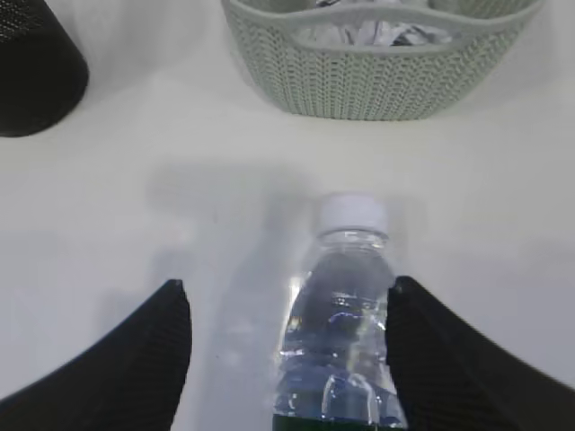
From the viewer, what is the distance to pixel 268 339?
0.716ft

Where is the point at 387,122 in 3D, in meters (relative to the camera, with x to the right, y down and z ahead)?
(0.059, -0.046, 0.265)

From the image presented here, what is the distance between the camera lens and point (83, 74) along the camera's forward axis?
0.285m

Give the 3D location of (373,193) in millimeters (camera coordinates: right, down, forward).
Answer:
(47, -3, 247)

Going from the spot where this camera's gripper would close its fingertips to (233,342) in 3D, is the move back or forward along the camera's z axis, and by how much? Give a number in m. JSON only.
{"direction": "forward", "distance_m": 0.097}

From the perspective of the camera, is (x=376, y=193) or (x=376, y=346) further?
(x=376, y=193)

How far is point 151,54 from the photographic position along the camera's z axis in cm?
29.9

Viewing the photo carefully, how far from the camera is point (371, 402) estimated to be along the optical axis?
6.13 inches

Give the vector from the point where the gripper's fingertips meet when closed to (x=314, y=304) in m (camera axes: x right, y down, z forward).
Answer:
(0.011, 0.018, 0.059)

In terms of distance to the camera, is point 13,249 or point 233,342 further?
point 13,249

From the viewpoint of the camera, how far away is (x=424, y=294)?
10.4 cm

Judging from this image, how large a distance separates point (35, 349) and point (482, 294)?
0.225m

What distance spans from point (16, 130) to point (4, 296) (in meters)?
0.100

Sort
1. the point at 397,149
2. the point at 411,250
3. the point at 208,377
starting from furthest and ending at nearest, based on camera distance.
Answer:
the point at 397,149 → the point at 411,250 → the point at 208,377

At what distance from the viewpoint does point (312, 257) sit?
234 mm

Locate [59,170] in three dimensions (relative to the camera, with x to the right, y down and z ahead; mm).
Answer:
(-137, -17, 265)

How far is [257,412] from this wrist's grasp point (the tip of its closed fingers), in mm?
113

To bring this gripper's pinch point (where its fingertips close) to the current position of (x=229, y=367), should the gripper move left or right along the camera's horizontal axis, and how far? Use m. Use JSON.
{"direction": "left", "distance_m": 0.028}

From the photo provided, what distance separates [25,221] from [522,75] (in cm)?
30.6

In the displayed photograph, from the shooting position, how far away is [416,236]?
235 mm

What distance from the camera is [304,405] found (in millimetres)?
159

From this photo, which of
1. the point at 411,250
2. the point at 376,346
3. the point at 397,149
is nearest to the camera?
the point at 376,346

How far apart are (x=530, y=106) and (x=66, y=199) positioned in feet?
0.911

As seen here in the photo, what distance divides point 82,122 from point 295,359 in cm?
20.3

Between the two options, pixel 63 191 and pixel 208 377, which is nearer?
pixel 208 377

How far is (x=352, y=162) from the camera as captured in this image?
25.6 centimetres

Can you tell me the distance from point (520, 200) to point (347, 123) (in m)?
0.105
